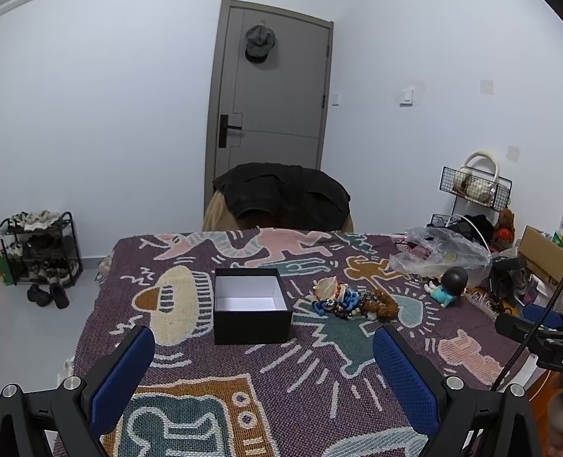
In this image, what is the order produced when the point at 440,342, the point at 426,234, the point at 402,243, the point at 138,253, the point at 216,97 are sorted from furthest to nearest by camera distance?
1. the point at 216,97
2. the point at 402,243
3. the point at 426,234
4. the point at 138,253
5. the point at 440,342

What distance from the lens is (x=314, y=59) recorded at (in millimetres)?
1726

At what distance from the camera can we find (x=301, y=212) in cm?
90.5

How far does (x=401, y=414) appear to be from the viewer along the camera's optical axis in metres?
0.238

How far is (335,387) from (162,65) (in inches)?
75.19

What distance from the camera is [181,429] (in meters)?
0.196

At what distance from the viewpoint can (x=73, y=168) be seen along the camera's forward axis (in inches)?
54.10

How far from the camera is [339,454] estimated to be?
0.627 feet

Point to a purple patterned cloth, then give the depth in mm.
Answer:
(302, 401), 259 mm

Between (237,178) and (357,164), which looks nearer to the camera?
(237,178)

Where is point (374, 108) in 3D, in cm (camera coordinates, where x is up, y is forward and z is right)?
(73.6, 140.9, 57.1)

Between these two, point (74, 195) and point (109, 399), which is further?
point (74, 195)

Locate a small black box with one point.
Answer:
(251, 307)

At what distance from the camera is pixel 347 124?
1.685 metres

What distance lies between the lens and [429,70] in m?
0.974

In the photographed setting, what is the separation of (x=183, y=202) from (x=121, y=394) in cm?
185.9

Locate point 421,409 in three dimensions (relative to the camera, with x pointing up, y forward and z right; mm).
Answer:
(-58, 62, 48)

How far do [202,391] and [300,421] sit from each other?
0.118 meters

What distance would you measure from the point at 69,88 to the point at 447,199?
2319 mm
